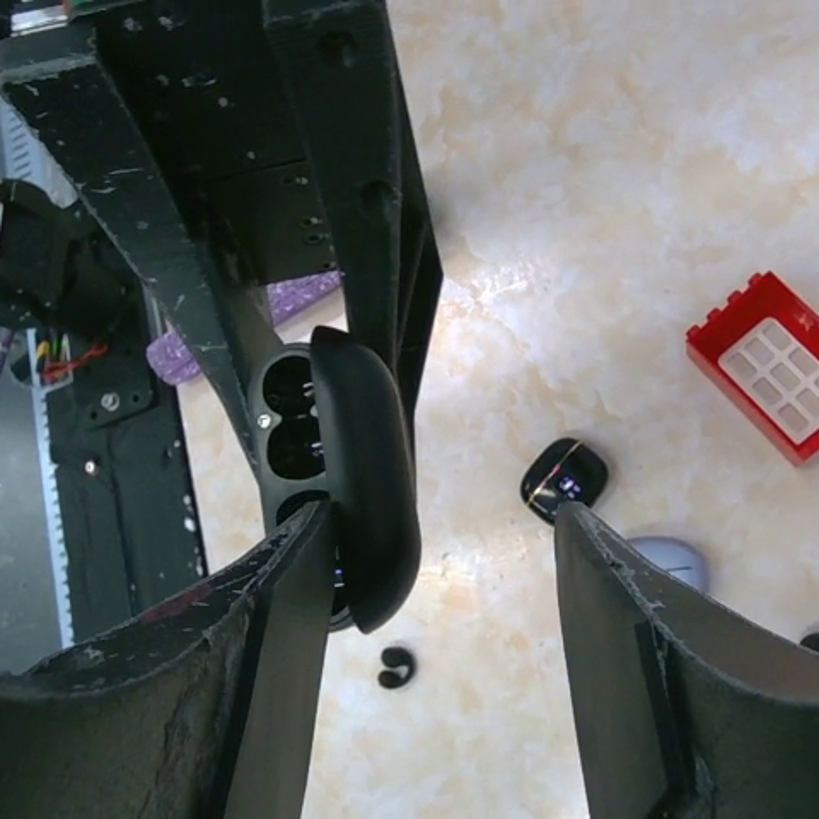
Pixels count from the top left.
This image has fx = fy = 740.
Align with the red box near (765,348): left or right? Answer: Right.
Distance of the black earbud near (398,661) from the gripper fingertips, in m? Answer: 0.362 meters.
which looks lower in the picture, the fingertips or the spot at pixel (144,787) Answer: The spot at pixel (144,787).
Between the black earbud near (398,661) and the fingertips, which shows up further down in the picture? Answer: The black earbud near (398,661).
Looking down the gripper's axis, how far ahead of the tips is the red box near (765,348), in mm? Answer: 246 millimeters.
